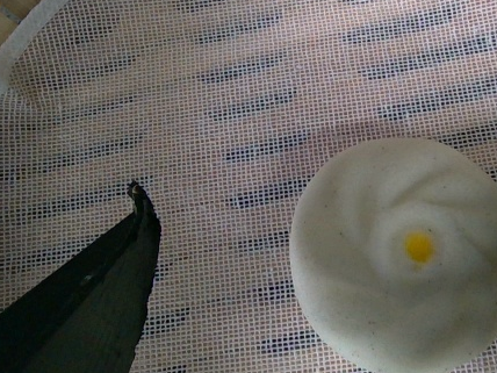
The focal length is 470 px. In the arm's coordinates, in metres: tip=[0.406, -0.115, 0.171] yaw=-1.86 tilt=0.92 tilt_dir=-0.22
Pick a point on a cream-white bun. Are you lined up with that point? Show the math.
Cream-white bun: at (409, 257)
Going straight down, the gripper lands at: (345, 221)
Offset right in the image ≈ 0.013 m
Offset up in the image ≈ -0.008 m
Image right, in the arm's axes = (cos(yaw), sin(yaw)) = (cos(-1.86), sin(-1.86)) = (-0.285, -0.958)
Image up, in the arm's axes = (-sin(yaw), cos(yaw)) = (0.958, -0.285)
Move = offset right × image right + offset up × image up = 0.013 × (-0.285, -0.958) + (-0.008) × (0.958, -0.285) = (-0.011, -0.010) m
Target = tip + move = (0.406, -0.115) + (-0.011, -0.010) = (0.395, -0.125) m
Length of the move = √((-0.011)² + (-0.010)²) = 0.015 m
Lined up (within 0.02 m)? 0.015 < 0.02, so yes
